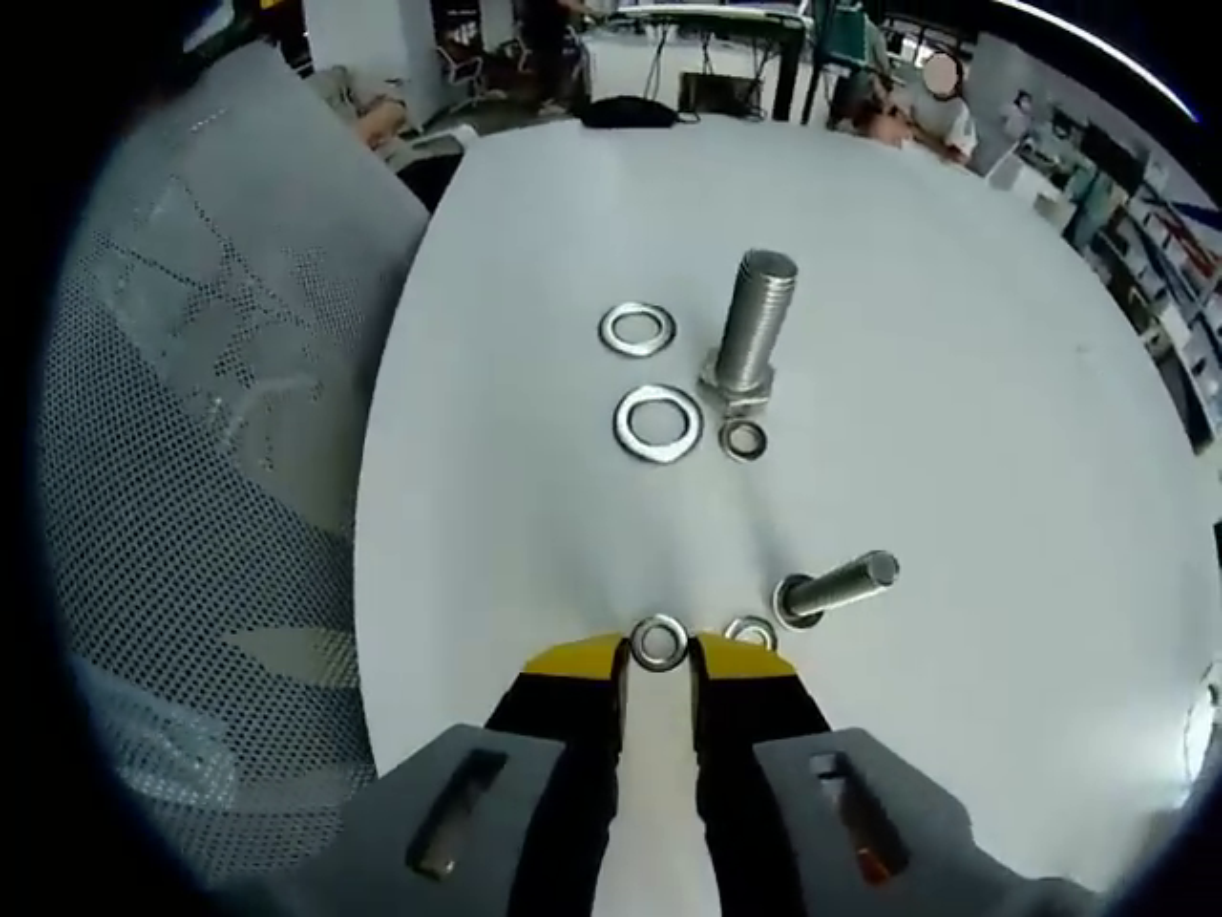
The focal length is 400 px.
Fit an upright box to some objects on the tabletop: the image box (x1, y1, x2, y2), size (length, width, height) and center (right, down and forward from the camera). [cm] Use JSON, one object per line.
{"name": "silver metal bolt", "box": [771, 550, 899, 630], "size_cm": [1.9, 1.3, 6.2], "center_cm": [5.9, 3.8, 9.8]}
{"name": "silver metal bolt", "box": [701, 248, 798, 411], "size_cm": [2.5, 2.0, 6.8], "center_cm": [4.9, -3.9, 13.4]}

